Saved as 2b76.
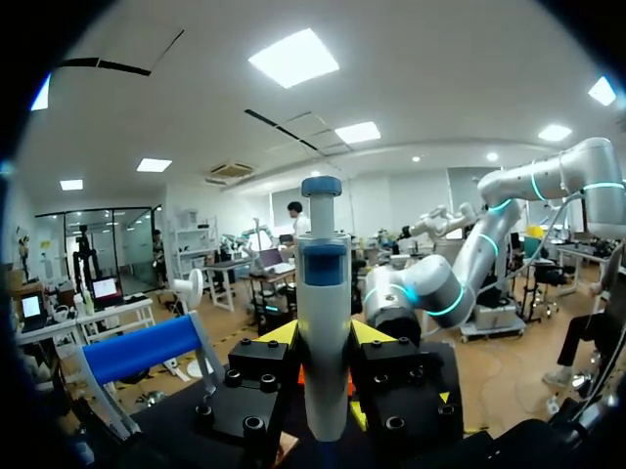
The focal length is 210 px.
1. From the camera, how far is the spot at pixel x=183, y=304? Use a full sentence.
In camera coordinates, the spot at pixel x=183, y=304 has a depth of 142 centimetres.
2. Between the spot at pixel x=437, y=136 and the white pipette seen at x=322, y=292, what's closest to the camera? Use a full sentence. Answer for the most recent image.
Between the white pipette seen at x=322, y=292 and the spot at pixel x=437, y=136, the nearer to the camera turns out to be the white pipette seen at x=322, y=292.
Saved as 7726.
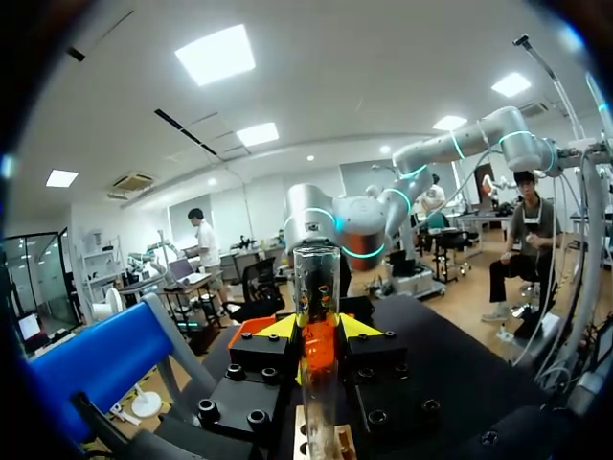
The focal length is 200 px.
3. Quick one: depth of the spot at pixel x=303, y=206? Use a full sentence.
Along the camera's viewing axis, the spot at pixel x=303, y=206 is 38 centimetres out.
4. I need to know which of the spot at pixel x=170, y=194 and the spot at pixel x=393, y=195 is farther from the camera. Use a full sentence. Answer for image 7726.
Of the spot at pixel x=170, y=194 and the spot at pixel x=393, y=195, the more remote from the camera is the spot at pixel x=170, y=194.
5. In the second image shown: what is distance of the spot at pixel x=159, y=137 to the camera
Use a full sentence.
By my estimate, the spot at pixel x=159, y=137 is 184 centimetres from the camera.
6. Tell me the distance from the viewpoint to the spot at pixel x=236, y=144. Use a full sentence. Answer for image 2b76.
Measured from the camera, the spot at pixel x=236, y=144 is 277 centimetres away.
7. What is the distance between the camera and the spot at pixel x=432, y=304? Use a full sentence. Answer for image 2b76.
The scene depth at the spot at pixel x=432, y=304 is 36 centimetres.
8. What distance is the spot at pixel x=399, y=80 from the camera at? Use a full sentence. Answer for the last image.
From where the picture was taken, the spot at pixel x=399, y=80 is about 178 centimetres away.
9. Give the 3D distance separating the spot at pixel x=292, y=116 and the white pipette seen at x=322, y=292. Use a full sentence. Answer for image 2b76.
The spot at pixel x=292, y=116 and the white pipette seen at x=322, y=292 are 276 centimetres apart.
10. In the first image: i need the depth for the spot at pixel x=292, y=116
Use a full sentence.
The scene depth at the spot at pixel x=292, y=116 is 226 centimetres.
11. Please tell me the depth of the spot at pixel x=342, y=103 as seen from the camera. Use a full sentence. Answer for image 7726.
The spot at pixel x=342, y=103 lies at roughly 236 centimetres from the camera.
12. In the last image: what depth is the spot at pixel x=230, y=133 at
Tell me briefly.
The spot at pixel x=230, y=133 sits 254 centimetres from the camera.
